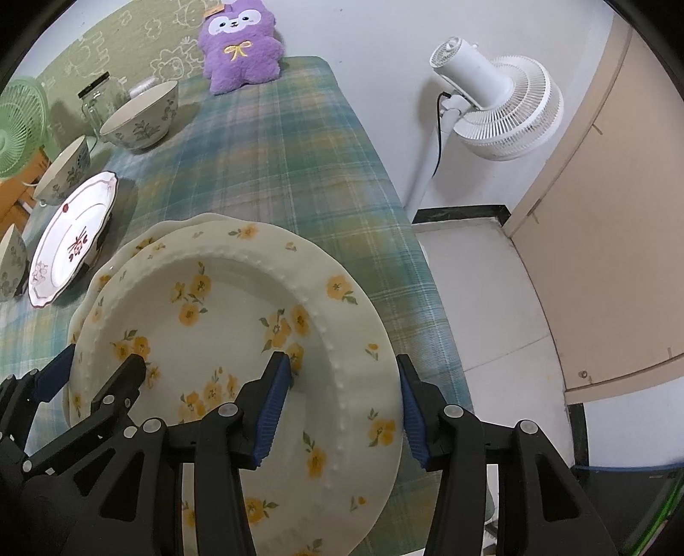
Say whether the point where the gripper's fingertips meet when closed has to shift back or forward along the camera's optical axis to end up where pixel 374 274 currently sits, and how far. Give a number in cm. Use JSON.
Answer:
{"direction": "forward", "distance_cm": 4.4}

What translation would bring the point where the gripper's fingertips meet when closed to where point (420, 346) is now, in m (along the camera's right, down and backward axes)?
(0.048, -0.004, -0.025)

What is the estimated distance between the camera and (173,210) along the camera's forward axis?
0.201 meters

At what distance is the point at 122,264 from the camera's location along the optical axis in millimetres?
135

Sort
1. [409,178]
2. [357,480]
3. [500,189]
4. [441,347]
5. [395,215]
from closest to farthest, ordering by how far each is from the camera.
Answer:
[357,480]
[441,347]
[395,215]
[409,178]
[500,189]

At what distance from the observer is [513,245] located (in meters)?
1.060

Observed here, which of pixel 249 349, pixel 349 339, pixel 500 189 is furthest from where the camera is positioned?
pixel 500 189

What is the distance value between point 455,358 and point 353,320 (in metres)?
0.085

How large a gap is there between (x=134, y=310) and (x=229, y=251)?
7.8 cm

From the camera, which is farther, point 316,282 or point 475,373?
point 475,373

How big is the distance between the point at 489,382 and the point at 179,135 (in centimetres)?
110.2

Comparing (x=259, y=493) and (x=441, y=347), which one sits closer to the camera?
(x=259, y=493)

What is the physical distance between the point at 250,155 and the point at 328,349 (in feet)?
0.724

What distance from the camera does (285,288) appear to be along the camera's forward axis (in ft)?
0.397

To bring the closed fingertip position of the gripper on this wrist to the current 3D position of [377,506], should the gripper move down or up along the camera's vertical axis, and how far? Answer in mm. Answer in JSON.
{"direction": "down", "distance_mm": 43}

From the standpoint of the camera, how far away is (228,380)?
126mm

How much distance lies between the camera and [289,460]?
0.327 feet

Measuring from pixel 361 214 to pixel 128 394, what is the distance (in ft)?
0.642

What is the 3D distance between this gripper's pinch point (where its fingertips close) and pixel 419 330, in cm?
5.8

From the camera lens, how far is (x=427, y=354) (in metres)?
0.152

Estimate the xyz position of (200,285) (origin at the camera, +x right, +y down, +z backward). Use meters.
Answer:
(-0.082, -0.005, -0.139)

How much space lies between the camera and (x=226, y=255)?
131mm

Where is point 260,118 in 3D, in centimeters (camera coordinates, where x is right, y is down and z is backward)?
(-9.7, -21.4, -26.0)

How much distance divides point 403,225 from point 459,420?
15.2 cm

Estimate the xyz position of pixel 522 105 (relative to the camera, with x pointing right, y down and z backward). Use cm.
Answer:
(33.2, -34.1, -29.8)

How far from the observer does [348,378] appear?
0.099 meters

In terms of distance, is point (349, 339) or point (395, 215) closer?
point (349, 339)
